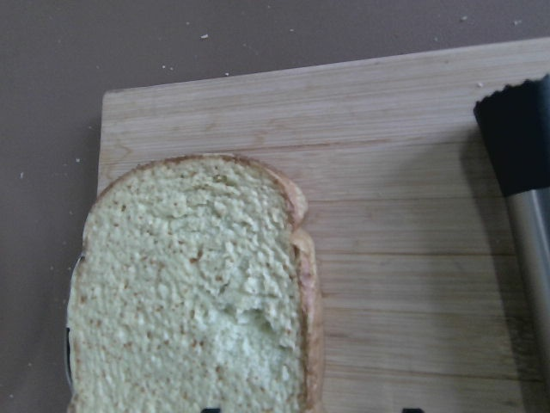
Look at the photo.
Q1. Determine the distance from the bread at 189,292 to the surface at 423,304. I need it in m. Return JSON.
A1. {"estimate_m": 0.100}

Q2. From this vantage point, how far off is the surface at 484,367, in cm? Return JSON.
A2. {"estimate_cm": 15.8}

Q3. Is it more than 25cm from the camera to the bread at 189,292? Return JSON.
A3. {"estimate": false}

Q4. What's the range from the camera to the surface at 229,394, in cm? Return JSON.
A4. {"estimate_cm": 16.3}

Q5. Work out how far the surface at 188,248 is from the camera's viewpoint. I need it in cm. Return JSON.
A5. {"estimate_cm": 17.6}

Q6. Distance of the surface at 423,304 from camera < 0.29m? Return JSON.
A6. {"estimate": true}

